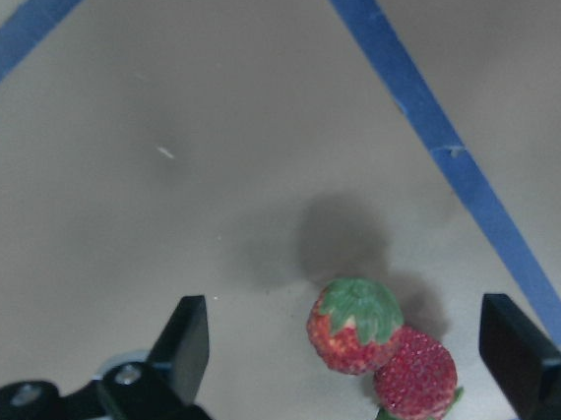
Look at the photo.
**Question:** How long is a straight line from the fingertips to the strawberry near 354,322?
**Answer:** 1.2 cm

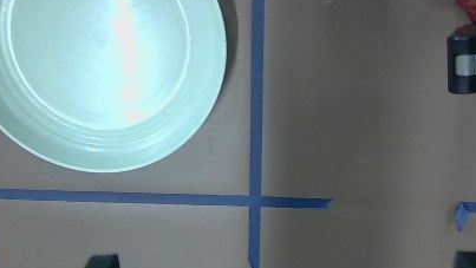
**Question:** How long is a straight line from the fingertips to the pale green plate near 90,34?
**Answer:** 31.0 cm

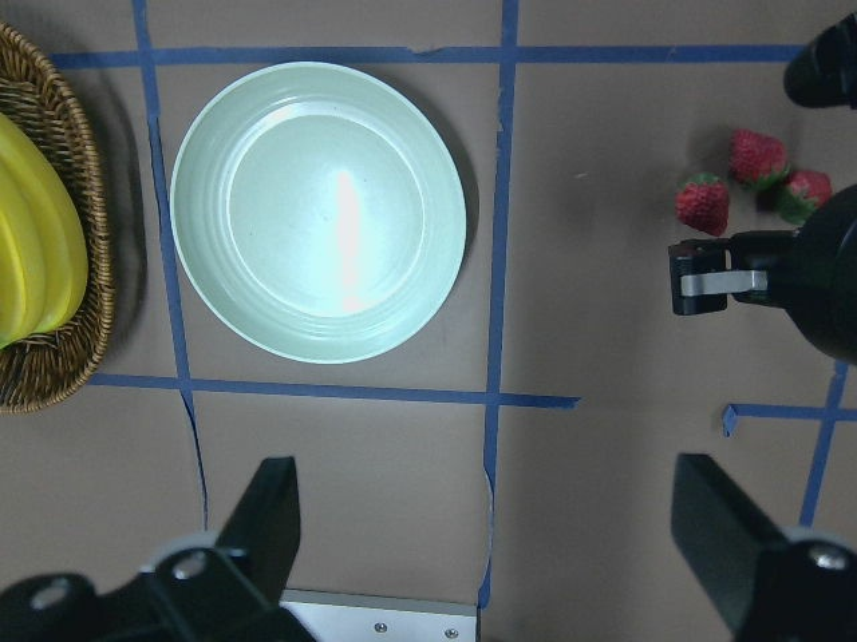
**Question:** How long is a straight line from the fingertips to the strawberry near 703,197?
**Answer:** 28.8 cm

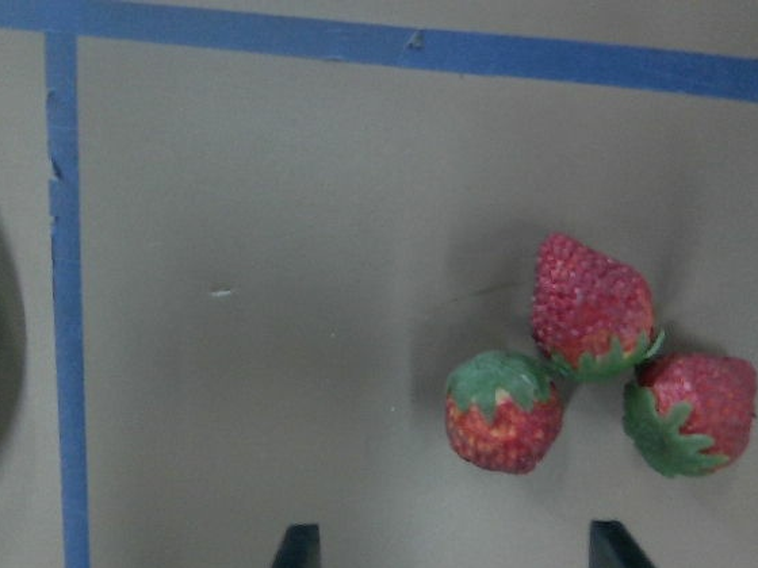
**Question:** How long is a straight line from the fingertips to the strawberry near 690,402?
**Answer:** 7.0 cm

